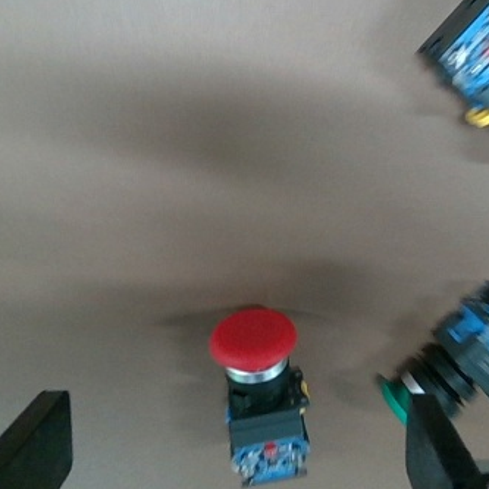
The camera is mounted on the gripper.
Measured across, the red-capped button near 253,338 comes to 38 mm.
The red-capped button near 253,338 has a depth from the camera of 254 mm.
